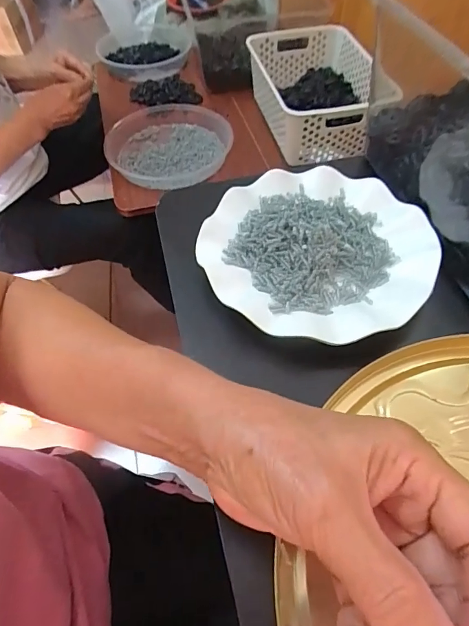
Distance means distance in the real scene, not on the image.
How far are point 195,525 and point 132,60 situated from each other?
1.116m

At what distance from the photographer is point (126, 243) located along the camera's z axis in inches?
32.70

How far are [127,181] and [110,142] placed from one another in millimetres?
177

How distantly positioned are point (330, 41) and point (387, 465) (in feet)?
3.172

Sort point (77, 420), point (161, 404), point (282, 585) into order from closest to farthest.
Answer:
point (161, 404), point (282, 585), point (77, 420)

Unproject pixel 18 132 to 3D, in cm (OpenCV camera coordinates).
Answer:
(-41.5, -34.7, 79.9)

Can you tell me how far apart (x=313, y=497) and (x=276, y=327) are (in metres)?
0.167

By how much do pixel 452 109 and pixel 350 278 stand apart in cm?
19.3

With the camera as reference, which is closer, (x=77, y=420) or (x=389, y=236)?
(x=77, y=420)

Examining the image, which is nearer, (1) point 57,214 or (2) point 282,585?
(2) point 282,585

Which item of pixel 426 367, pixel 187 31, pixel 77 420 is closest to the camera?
pixel 77 420

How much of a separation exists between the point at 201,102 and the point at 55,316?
32.41 inches

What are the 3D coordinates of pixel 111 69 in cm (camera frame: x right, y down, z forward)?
(-29.1, -57.4, 98.3)

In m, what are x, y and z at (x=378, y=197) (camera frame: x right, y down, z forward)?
(0.128, -0.102, 0.370)

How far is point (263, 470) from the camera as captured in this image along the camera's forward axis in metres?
0.154

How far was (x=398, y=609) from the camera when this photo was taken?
0.127m

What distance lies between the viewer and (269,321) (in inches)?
11.91

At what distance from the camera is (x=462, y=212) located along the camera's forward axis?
336mm

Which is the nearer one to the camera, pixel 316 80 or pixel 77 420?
pixel 77 420

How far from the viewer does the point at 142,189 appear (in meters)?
0.752

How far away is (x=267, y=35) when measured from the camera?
0.861 m

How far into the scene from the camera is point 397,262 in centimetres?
33.8

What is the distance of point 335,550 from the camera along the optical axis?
13.6 centimetres
